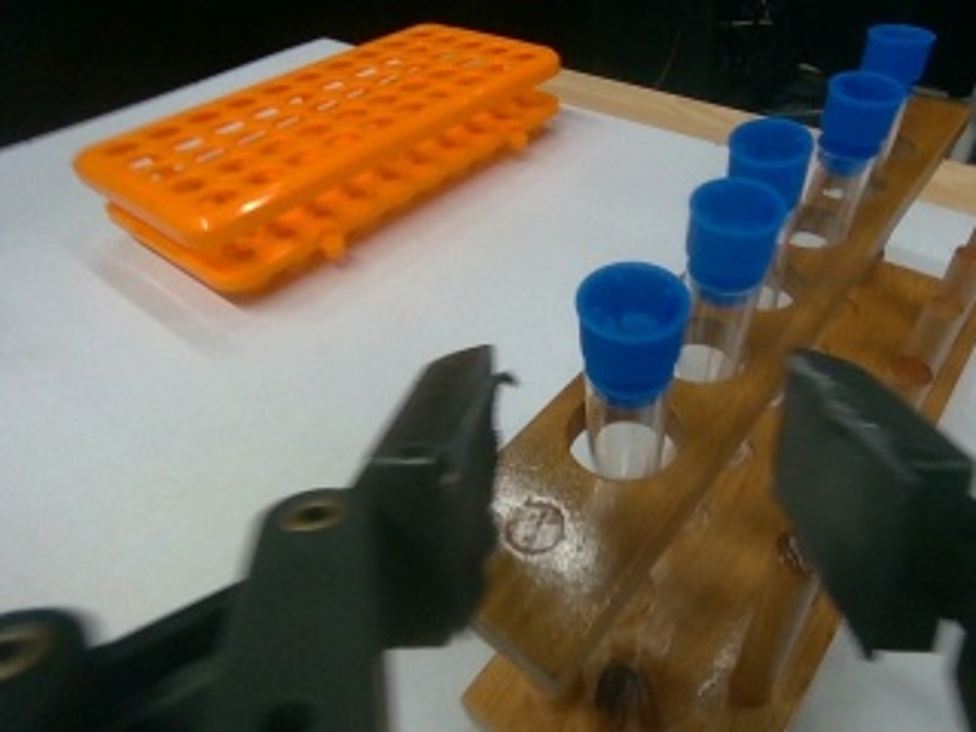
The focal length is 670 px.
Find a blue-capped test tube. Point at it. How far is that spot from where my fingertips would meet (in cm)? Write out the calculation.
Where the fingertips would meet: at (624, 403), depth ~ 11.2 cm
Blue-capped test tube: at (632, 297), depth ~ 8.7 cm
Forward = object depth - fingertip depth = 8.7 - 11.2 = -2.5 cm
Right of the fingertips ~ -0.1 cm
Down from the fingertips ~ -1.5 cm
Total distance = sqrt(forward**2 + right**2 + down**2) = sqrt((-2.5)**2 + (-0.1)**2 + (-1.5)**2) = 2.9 cm
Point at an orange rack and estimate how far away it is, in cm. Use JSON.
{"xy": [248, 184], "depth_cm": 29.7}
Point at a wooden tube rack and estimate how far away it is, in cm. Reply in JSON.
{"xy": [632, 568], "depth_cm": 10.9}
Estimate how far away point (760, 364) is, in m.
0.142
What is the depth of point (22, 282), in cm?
33.0
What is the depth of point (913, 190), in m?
0.195
